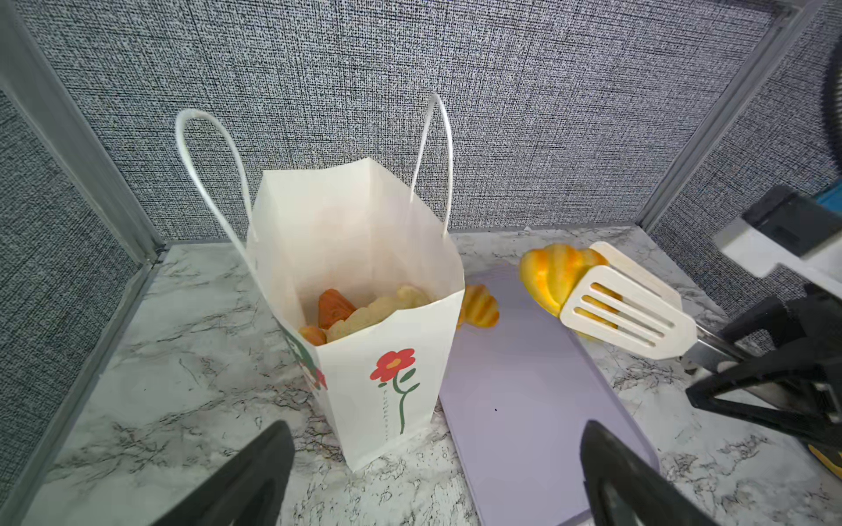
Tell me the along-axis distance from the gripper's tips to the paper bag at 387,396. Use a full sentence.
The forward distance from the fingertips along the approach axis to the paper bag at 387,396 is 0.120 m.

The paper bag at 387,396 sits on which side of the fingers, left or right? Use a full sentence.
To grasp the paper bag at 387,396, the jaws have to slide left.

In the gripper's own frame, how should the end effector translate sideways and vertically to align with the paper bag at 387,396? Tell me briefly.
Go 0.038 m left and 0.122 m down.

